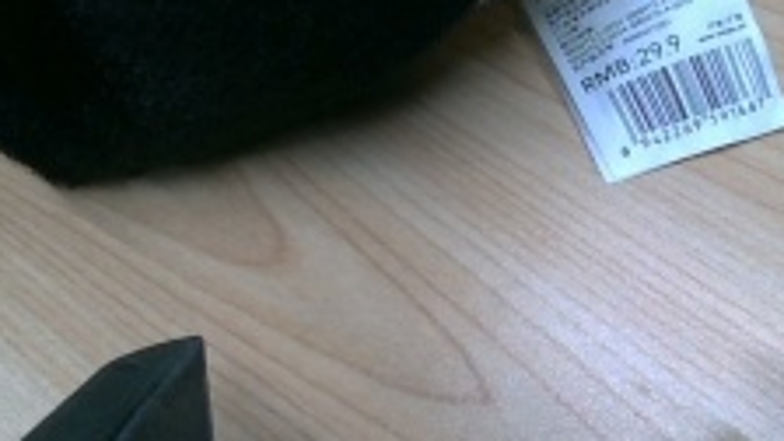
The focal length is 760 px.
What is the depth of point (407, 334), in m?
0.114
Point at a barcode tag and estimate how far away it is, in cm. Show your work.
Location: (649, 33)
Edge pixels: (568, 83), (743, 3)
Span in the image = sqrt((743 - 568)^2 + (83 - 3)^2) = 192 px
Physical span: about 3.3 cm
Distance from the camera = focal length * physical span / span in the image = 760 * 3.3 / 192 = 13.1 cm
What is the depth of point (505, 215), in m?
0.125
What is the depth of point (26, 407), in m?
0.109
